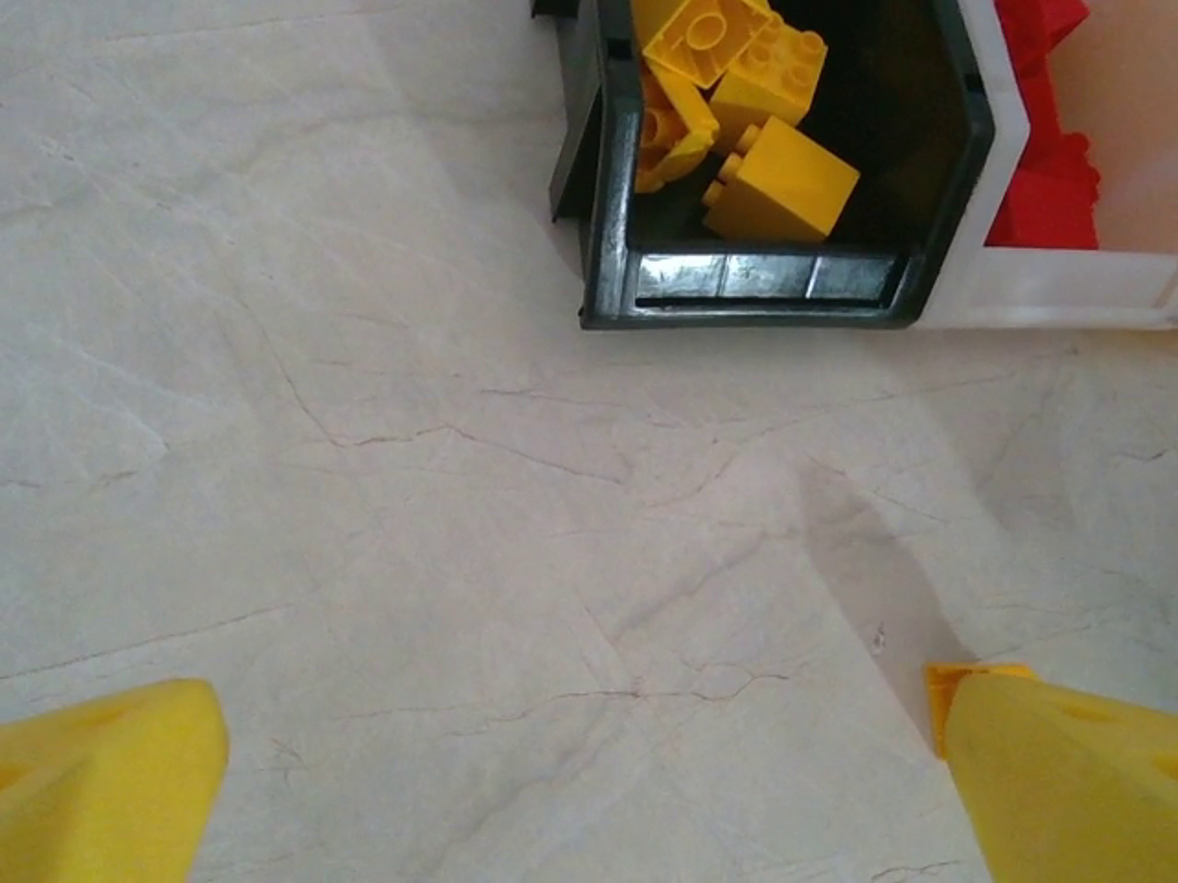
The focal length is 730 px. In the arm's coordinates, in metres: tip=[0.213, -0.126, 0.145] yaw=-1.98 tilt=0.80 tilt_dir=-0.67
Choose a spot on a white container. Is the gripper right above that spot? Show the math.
White container: at (1114, 68)
Going straight down, the gripper lands at: (469, 693)
Offset right in the image ~ 0.242 m
Offset up in the image ~ 0.234 m
Image right, in the arm's axes = (cos(yaw), sin(yaw)) = (cos(-1.98), sin(-1.98)) = (-0.398, -0.917)
Image up, in the arm's axes = (-sin(yaw), cos(yaw)) = (0.917, -0.398)
Move = offset right * image right + offset up * image up = 0.242 * (-0.398, -0.917) + 0.234 * (0.917, -0.398) = (0.118, -0.315) m
New position = tip + move = (0.213, -0.126) + (0.118, -0.315) = (0.331, -0.441) m
Length of the move = sqrt(0.118**2 + (-0.315)**2) = 0.336 m
Lined up (within 0.02 m)? 0.336 >= 0.02, so no
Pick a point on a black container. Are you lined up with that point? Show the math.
Black container: at (902, 109)
Going straight down, the gripper lands at: (469, 693)
Offset right in the image ~ 0.127 m
Offset up in the image ~ 0.182 m
Image right, in the arm's axes = (cos(yaw), sin(yaw)) = (cos(-1.98), sin(-1.98)) = (-0.398, -0.917)
Image up, in the arm's axes = (-sin(yaw), cos(yaw)) = (0.917, -0.398)
Move = offset right * image right + offset up * image up = 0.127 * (-0.398, -0.917) + 0.182 * (0.917, -0.398) = (0.116, -0.189) m
New position = tip + move = (0.213, -0.126) + (0.116, -0.189) = (0.329, -0.315) m
Length of the move = sqrt(0.116**2 + (-0.189)**2) = 0.222 m
Lined up (within 0.02 m)? 0.222 >= 0.02, so no
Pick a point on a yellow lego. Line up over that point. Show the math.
Yellow lego: at (783, 188)
Going straight down, the gripper lands at: (469, 693)
Offset right in the image ~ 0.095 m
Offset up in the image ~ 0.162 m
Image right, in the arm's axes = (cos(yaw), sin(yaw)) = (cos(-1.98), sin(-1.98)) = (-0.398, -0.917)
Image up, in the arm's axes = (-sin(yaw), cos(yaw)) = (0.917, -0.398)
Move = offset right * image right + offset up * image up = 0.095 * (-0.398, -0.917) + 0.162 * (0.917, -0.398) = (0.111, -0.152) m
New position = tip + move = (0.213, -0.126) + (0.111, -0.152) = (0.324, -0.278) m
Length of the move = sqrt(0.111**2 + (-0.152)**2) = 0.188 m
Lined up before the move (within 0.02 m)? 0.188 >= 0.02, so no
